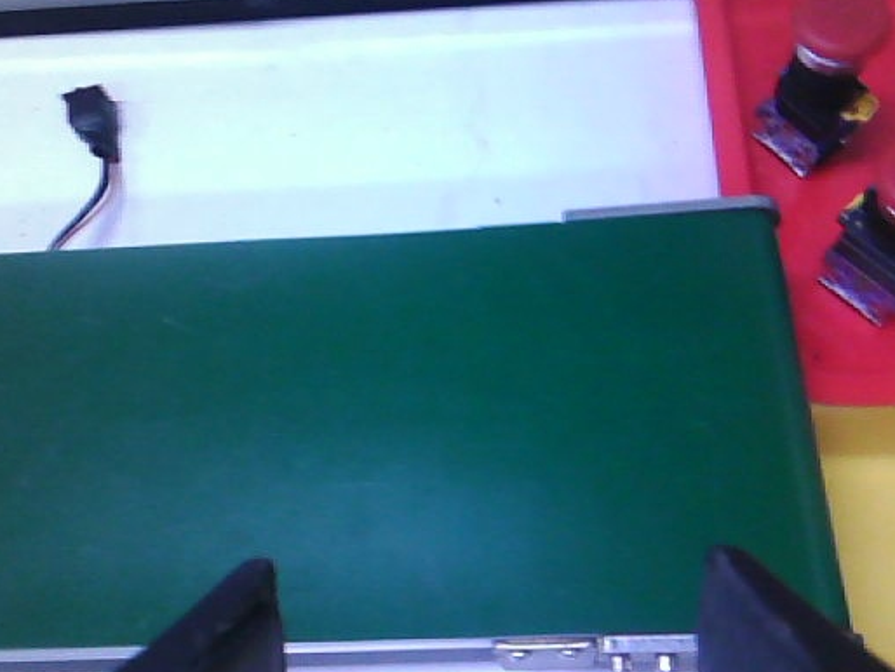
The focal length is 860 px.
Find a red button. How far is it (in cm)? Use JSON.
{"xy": [841, 23], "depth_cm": 32.9}
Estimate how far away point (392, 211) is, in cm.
40.6
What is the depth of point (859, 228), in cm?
33.6
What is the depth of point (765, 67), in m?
0.418
